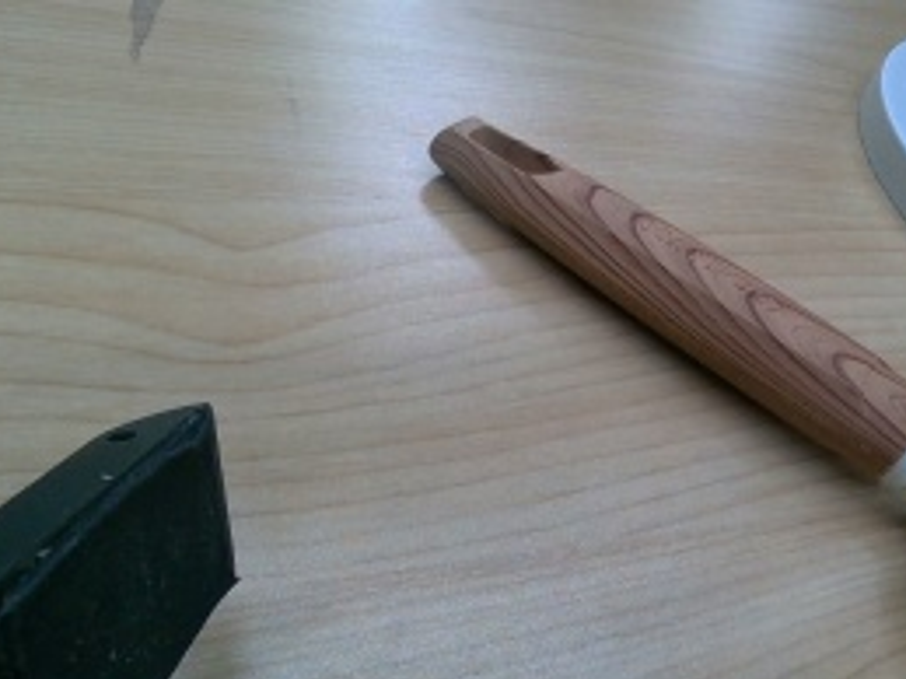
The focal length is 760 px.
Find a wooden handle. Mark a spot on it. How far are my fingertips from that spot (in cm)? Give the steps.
Where the fingertips would meet: pixel (593, 433), depth ≈ 11.2 cm
Wooden handle: pixel (697, 299), depth ≈ 14.9 cm
Forward = object depth − fingertip depth = 14.9 − 11.2 = 3.7 cm
Right of the fingertips ≈ 2.4 cm
Down from the fingertips ≈ -2.6 cm
Straight-line distance = √(forward² + right² + down²) = √(3.7² + 2.4² + (-2.6)²) = 5.1 cm
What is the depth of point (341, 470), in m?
0.125
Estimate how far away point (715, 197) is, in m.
0.201
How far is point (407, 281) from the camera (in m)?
0.154
